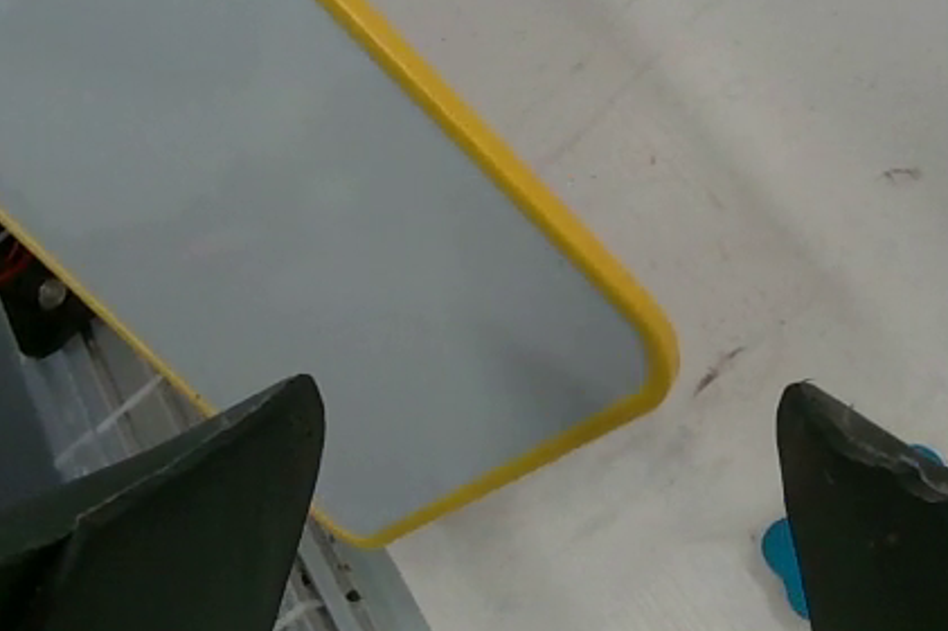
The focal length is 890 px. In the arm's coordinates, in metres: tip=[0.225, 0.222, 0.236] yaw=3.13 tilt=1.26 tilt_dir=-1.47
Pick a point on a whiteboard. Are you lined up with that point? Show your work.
Whiteboard: pixel (106, 37)
Where the gripper would land if lowered straight down: (743, 526)
Error right in the image ≈ -0.117 m
Error up in the image ≈ 0.096 m
Image right, in the arm's axes = (cos(yaw), sin(yaw)) = (cos(3.13), sin(3.13)) = (-1.000, 0.012)
Image up, in the arm's axes = (-sin(yaw), cos(yaw)) = (-0.012, -1.000)
Move = error right × image right + error up × image up = -0.117 × (-1.000, 0.012) + 0.096 × (-0.012, -1.000) = (0.116, -0.097) m
Target = tip + move = (0.225, 0.222) + (0.116, -0.097) = (0.341, 0.125) m
Length of the move = √(0.116² + (-0.097)²) = 0.151 m
Lined up (within 0.02 m)? 0.151 ≥ 0.02, so no
